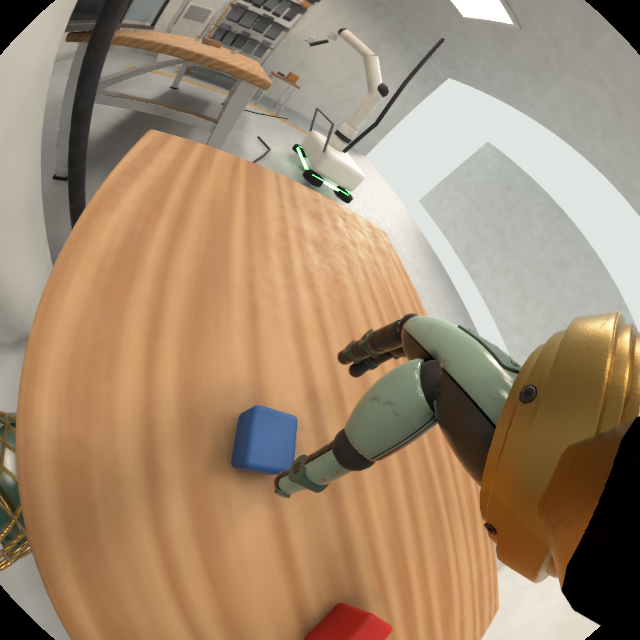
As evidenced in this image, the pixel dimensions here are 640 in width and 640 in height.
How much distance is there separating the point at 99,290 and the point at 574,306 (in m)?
8.54

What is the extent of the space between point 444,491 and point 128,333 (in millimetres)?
472

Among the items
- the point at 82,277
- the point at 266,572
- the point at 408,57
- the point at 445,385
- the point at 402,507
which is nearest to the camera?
the point at 445,385

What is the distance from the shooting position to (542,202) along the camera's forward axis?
16.946 feet

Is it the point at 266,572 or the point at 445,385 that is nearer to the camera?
the point at 445,385

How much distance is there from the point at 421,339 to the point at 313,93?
7.85 metres

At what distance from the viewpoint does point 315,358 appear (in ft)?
0.95

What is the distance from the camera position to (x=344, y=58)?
13.052 ft

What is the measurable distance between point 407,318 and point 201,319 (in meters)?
0.19

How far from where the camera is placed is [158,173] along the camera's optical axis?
272mm

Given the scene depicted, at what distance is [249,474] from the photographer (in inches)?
6.91

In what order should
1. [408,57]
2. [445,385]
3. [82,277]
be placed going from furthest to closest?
[408,57], [82,277], [445,385]

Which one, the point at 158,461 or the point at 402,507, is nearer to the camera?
the point at 158,461

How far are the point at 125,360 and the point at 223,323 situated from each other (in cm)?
10.4

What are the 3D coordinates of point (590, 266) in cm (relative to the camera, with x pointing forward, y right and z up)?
(400.0, 774.0, 153.1)

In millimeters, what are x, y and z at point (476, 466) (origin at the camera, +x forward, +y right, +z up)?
(46, 39, -36)

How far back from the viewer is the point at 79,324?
0.14 metres

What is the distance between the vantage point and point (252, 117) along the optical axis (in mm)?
2884

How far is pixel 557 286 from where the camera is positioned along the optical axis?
490.8cm

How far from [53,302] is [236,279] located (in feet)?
0.66

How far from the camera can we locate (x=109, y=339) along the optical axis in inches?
6.09

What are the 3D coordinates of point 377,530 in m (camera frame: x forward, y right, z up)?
(0.207, 0.065, -0.238)
